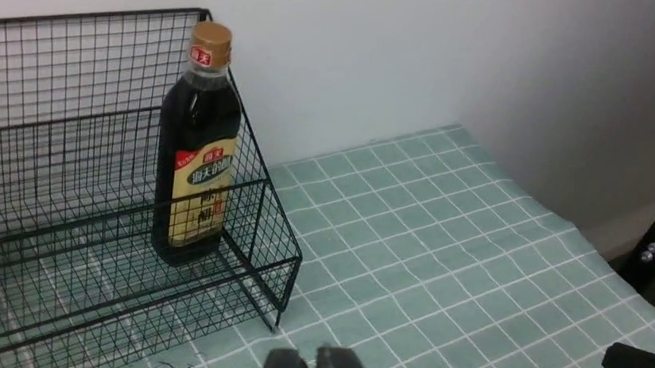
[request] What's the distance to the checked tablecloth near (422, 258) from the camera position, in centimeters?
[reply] It's about 85.9 centimetres away.
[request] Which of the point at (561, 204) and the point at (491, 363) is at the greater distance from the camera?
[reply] The point at (561, 204) is the more distant one.
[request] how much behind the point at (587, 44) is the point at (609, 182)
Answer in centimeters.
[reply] Close to 45.7 centimetres.
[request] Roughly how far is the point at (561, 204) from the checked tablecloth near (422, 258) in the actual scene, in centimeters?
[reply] roughly 79.1 centimetres
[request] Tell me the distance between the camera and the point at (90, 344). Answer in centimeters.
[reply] Approximately 64.3 centimetres.
